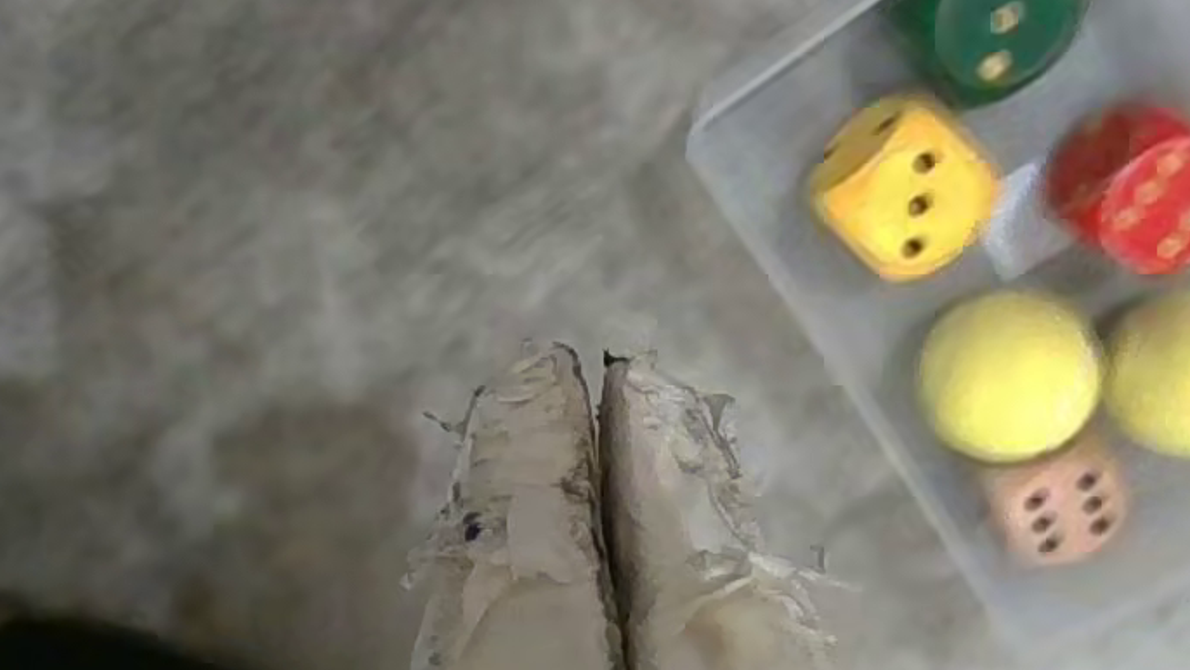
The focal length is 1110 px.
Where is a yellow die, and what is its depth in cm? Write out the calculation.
Location: (902, 184)
Endpoints: (844, 124), (961, 252)
Size in pixels = sqrt((961 - 844)^2 + (252 - 124)^2) = 173 px
Physical size: about 6.3 cm
Distance from the camera = focal length * physical size / size in pixels = 1110 * 6.3 / 173 = 40.4 cm
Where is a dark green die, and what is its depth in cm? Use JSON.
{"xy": [986, 9], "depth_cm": 35.5}
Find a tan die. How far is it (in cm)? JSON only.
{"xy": [1052, 504], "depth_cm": 43.8}
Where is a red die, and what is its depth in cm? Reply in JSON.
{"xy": [1149, 188], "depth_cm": 38.5}
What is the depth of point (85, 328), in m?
0.46
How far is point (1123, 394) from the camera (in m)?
0.43
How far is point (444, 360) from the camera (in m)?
0.46
